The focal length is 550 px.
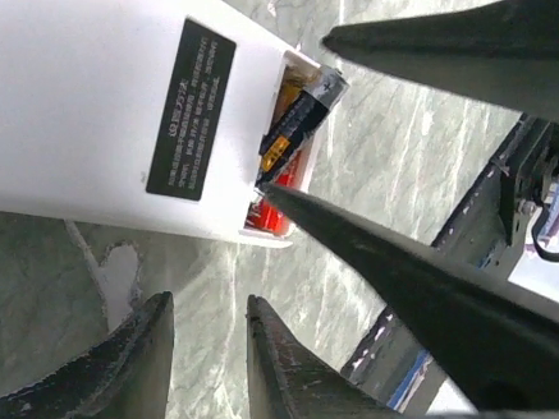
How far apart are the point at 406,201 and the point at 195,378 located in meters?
0.142

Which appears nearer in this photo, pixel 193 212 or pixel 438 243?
pixel 193 212

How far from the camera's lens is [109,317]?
137 millimetres

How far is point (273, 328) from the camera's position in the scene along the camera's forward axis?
0.114 m

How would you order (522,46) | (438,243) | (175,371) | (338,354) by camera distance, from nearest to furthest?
1. (522,46)
2. (175,371)
3. (338,354)
4. (438,243)

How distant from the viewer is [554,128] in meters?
0.411

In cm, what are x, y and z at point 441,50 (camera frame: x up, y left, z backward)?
(2.9, -3.0, -10.8)

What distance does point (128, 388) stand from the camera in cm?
8.3

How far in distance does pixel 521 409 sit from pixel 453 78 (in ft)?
0.221

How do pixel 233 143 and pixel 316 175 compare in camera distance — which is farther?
pixel 316 175

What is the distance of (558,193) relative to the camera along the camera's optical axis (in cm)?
48.3

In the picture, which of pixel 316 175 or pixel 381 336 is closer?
pixel 316 175

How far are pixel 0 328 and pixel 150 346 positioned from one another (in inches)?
1.45

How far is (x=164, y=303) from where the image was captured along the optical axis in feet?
0.433

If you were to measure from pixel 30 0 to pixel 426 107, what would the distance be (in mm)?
204

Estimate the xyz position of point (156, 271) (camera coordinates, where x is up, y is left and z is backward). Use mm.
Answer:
(-17, 34, -148)

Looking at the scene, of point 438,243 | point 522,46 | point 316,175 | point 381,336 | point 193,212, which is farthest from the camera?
point 438,243

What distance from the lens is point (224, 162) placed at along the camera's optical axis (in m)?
0.133

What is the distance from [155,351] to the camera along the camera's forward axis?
112mm

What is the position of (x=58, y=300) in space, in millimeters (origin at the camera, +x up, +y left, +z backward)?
(-21, 52, -124)

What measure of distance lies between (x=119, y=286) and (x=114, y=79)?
0.058 m

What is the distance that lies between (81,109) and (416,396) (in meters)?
0.293

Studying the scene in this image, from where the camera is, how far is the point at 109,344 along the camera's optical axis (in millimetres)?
101
